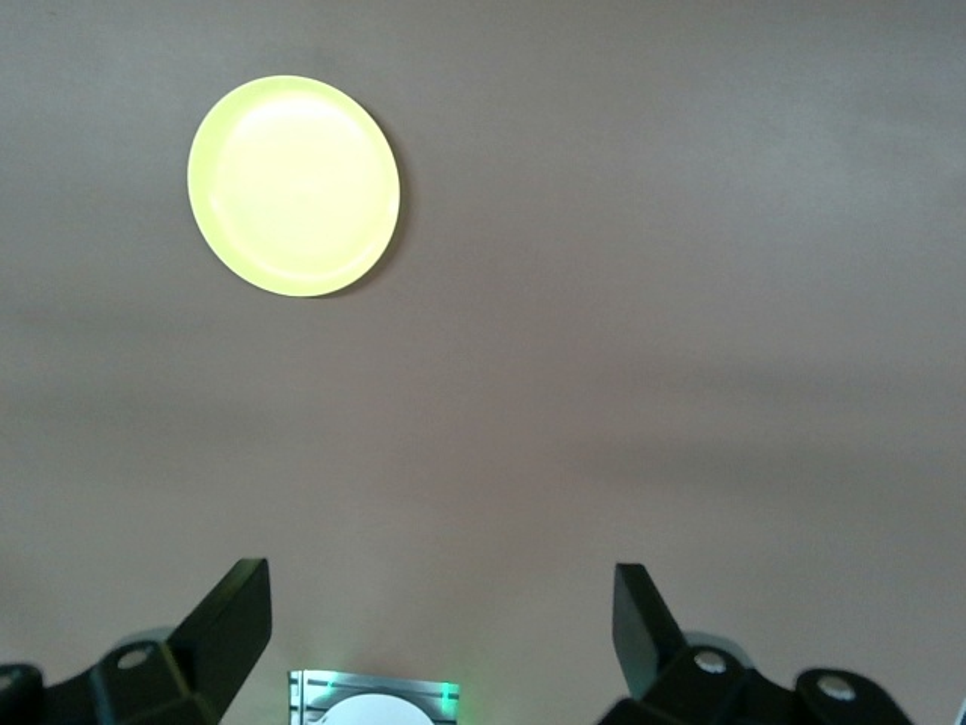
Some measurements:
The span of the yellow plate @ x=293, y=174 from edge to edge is 18.5 centimeters.
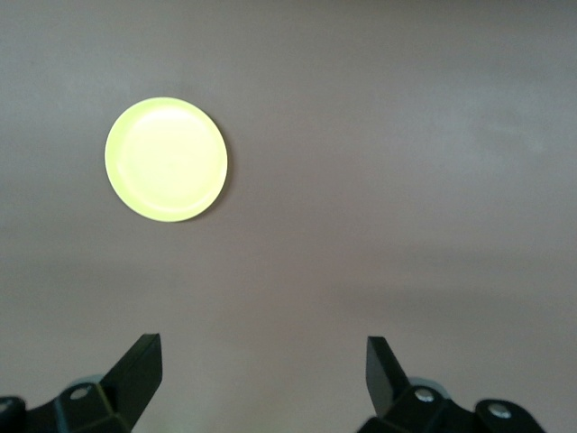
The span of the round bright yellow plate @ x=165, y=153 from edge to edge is 18.4 centimeters.
